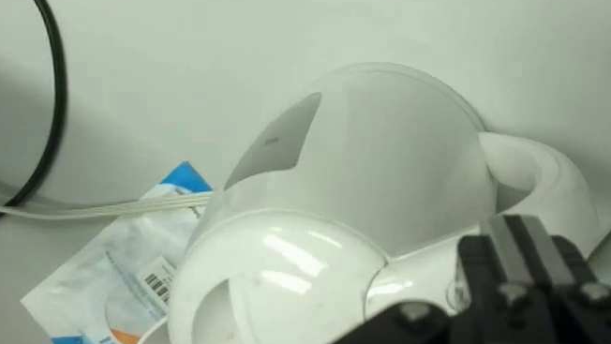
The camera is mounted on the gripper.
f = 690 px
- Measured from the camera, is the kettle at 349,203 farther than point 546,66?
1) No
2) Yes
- 1
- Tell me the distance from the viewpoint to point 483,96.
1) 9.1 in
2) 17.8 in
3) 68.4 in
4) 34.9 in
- 2
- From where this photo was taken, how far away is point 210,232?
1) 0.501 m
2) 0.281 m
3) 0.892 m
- 2
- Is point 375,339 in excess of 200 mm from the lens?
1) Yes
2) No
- 2
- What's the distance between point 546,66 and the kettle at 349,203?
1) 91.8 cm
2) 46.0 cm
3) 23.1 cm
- 3
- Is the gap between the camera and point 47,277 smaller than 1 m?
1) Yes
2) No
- 1
